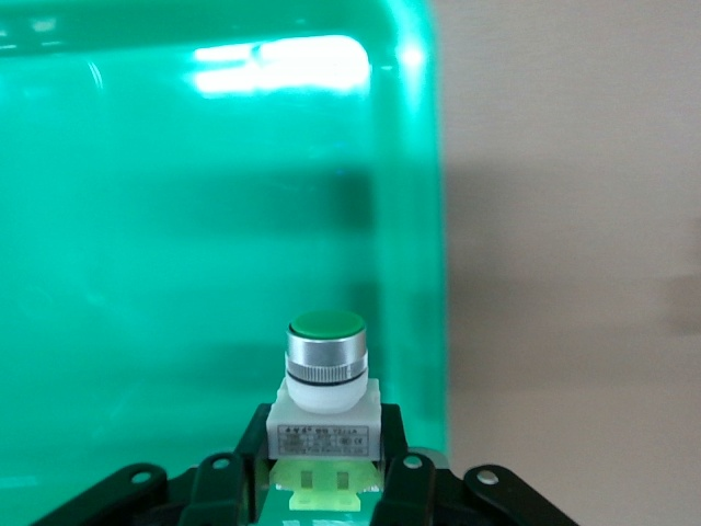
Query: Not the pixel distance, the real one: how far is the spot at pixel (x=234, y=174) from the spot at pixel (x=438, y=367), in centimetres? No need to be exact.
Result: They're about 14 centimetres apart.
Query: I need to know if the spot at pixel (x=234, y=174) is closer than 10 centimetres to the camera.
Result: No.
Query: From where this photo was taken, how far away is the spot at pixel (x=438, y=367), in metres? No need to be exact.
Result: About 0.22 metres from the camera.
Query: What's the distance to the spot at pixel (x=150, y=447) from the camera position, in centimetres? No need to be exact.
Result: Looks like 24 centimetres.
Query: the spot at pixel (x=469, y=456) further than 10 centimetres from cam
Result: Yes.
